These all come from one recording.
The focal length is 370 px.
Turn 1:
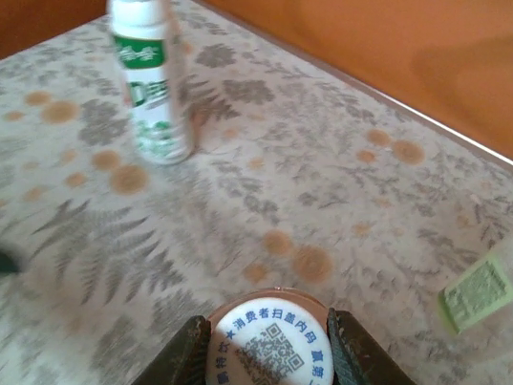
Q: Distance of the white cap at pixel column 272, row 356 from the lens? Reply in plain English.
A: From the viewpoint of this photo, the white cap at pixel column 272, row 356 is 80 millimetres away.
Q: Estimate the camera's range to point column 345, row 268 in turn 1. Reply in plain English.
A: The distance between the camera and point column 345, row 268 in turn 1 comes out to 355 millimetres.
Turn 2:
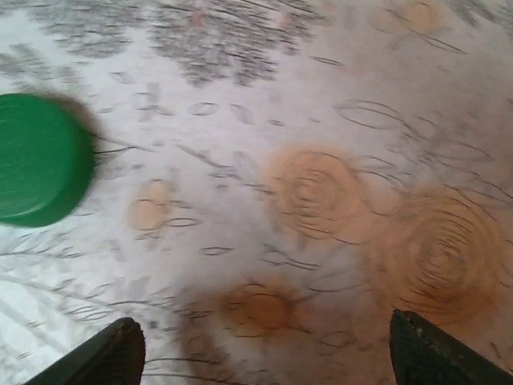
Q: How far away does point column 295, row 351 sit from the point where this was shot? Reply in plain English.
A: The photo places point column 295, row 351 at a depth of 108 millimetres.
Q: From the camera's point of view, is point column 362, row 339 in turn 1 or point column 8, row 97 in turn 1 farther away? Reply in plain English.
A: Of point column 8, row 97 in turn 1 and point column 362, row 339 in turn 1, the one farther from the camera is point column 8, row 97 in turn 1.
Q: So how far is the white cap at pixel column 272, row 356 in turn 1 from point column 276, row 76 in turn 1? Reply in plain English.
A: The distance separating the white cap at pixel column 272, row 356 in turn 1 and point column 276, row 76 in turn 1 is roughly 495 millimetres.
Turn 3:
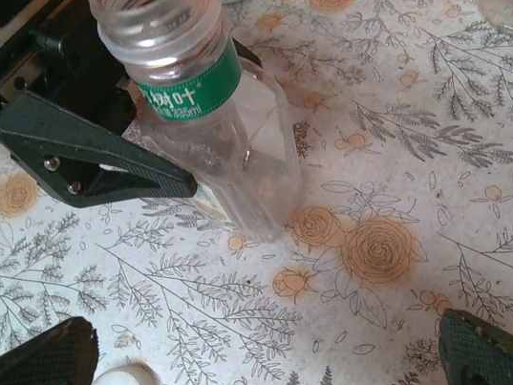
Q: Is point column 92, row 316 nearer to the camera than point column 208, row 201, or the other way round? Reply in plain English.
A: Point column 208, row 201 and point column 92, row 316 differ in depth, and the closer of them is point column 208, row 201.
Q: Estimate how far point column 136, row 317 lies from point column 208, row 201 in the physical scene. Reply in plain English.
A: The Euclidean distance from point column 208, row 201 to point column 136, row 317 measures 108 millimetres.
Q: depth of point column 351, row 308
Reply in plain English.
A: From where the picture was taken, point column 351, row 308 is about 211 millimetres away.
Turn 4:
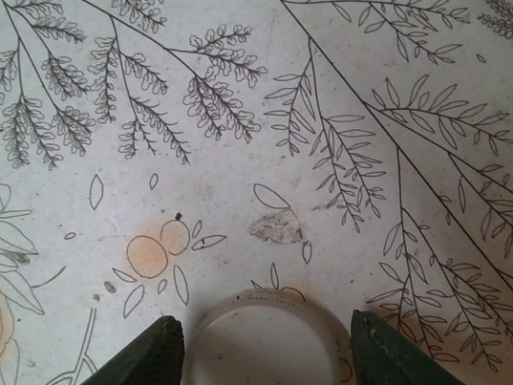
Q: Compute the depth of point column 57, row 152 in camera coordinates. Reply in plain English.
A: In this image, the depth of point column 57, row 152 is roughly 110 millimetres.
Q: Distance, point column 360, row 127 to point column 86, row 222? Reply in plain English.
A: A straight line from point column 360, row 127 to point column 86, row 222 would be 82 millimetres long.
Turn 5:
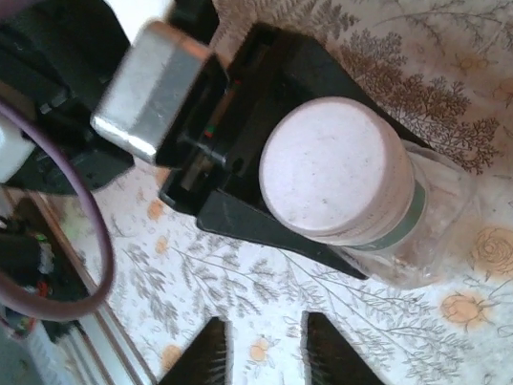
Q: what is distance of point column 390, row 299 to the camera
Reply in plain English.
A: Looking through the camera, point column 390, row 299 is about 235 millimetres away.
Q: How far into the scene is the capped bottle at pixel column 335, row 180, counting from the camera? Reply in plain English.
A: From where the picture was taken, the capped bottle at pixel column 335, row 180 is about 97 millimetres away.
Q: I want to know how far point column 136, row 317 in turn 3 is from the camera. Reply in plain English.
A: Point column 136, row 317 in turn 3 lies at roughly 236 millimetres from the camera.
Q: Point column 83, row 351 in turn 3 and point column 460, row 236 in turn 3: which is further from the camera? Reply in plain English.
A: Of point column 83, row 351 in turn 3 and point column 460, row 236 in turn 3, the more distant from the viewpoint is point column 460, row 236 in turn 3.
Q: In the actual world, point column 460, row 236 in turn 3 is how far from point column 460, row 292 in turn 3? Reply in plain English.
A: The distance separating point column 460, row 236 in turn 3 and point column 460, row 292 in turn 3 is roughly 32 millimetres.
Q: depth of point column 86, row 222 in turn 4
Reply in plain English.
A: Relative to the camera, point column 86, row 222 in turn 4 sits at a depth of 107 millimetres.
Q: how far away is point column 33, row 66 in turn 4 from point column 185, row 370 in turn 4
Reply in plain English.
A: Between point column 185, row 370 in turn 4 and point column 33, row 66 in turn 4, the distance is 100 millimetres.
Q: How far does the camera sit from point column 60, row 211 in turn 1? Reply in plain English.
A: Looking through the camera, point column 60, row 211 in turn 1 is about 376 millimetres away.
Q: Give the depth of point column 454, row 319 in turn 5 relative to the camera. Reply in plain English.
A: The camera sees point column 454, row 319 in turn 5 at a depth of 214 millimetres.
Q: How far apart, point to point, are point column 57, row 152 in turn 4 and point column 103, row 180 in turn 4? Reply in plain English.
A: Point column 103, row 180 in turn 4 lies at a distance from point column 57, row 152 in turn 4 of about 17 millimetres.
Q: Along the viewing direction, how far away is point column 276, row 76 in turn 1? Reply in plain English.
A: The depth of point column 276, row 76 in turn 1 is 532 millimetres.
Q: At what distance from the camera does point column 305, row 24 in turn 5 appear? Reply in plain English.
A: Point column 305, row 24 in turn 5 has a depth from the camera of 313 millimetres.
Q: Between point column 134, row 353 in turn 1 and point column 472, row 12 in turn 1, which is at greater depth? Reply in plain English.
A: Of point column 134, row 353 in turn 1 and point column 472, row 12 in turn 1, the more distant from the viewpoint is point column 472, row 12 in turn 1.
